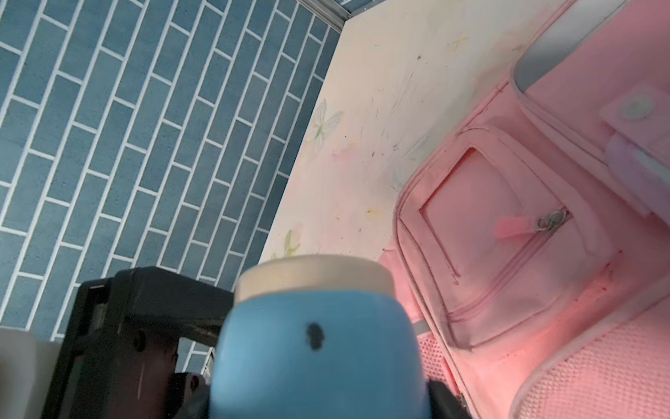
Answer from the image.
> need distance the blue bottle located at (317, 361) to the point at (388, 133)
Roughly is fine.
43 cm.
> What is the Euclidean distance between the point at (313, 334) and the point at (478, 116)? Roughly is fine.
29 cm.
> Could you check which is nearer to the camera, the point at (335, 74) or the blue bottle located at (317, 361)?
The blue bottle located at (317, 361).
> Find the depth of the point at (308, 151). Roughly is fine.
66 cm.
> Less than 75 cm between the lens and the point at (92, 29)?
Yes.
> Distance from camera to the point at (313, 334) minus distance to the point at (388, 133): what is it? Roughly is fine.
-40 cm.
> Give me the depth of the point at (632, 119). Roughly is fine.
19 cm.
